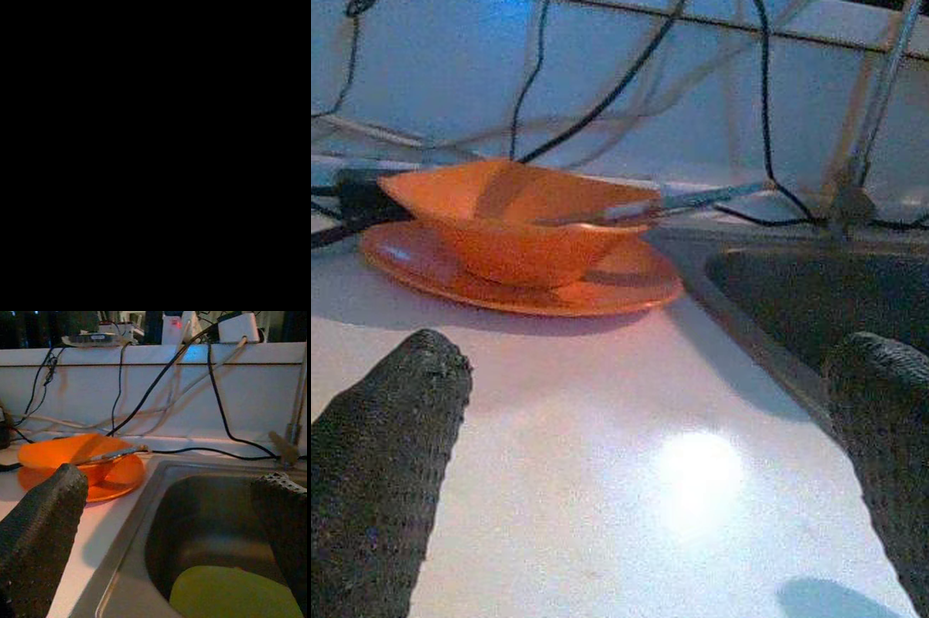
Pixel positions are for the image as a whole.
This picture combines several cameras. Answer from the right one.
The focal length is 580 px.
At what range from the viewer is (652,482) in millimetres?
249

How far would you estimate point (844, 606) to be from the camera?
0.205m

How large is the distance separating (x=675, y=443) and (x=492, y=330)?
13.8cm

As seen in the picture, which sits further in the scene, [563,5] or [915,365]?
[563,5]

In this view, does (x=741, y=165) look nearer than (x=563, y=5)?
No

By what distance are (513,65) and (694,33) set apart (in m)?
0.181

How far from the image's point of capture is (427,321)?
0.346 m

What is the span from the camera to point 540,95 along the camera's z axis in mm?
559

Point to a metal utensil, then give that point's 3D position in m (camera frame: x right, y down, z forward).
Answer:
(635, 208), at (0.010, -0.067, 0.390)

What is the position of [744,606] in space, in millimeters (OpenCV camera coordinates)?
(43, 103, 198)

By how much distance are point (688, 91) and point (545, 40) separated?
6.12 inches

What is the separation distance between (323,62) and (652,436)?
0.452 m

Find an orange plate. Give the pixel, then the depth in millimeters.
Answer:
(620, 282), 441 millimeters

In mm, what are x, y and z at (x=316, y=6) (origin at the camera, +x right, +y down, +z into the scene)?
(-257, -256, 481)

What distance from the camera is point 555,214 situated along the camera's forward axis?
1.595 ft

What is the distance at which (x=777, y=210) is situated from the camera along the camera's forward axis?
27.19 inches

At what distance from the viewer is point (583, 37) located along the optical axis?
0.548 meters

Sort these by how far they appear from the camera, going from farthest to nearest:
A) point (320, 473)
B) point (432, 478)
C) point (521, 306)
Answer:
point (521, 306) > point (432, 478) > point (320, 473)

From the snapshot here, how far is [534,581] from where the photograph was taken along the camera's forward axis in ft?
0.633
